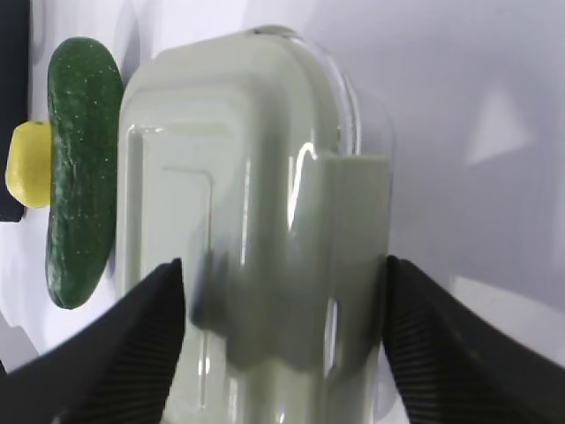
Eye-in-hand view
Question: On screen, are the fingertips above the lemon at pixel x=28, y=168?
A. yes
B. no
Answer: B

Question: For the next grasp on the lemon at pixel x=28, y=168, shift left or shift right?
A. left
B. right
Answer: A

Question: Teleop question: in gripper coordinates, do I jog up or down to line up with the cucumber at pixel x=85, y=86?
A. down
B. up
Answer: B

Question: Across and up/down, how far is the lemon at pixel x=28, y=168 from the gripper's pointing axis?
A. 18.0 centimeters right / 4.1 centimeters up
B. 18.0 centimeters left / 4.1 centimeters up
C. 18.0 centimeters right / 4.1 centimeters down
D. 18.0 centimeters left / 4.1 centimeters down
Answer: D

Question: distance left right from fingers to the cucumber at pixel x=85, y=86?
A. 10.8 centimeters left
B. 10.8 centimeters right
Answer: A

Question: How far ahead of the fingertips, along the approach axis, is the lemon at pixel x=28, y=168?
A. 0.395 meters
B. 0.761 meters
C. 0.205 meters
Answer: C

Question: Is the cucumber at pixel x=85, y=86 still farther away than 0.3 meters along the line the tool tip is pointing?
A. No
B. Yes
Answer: A

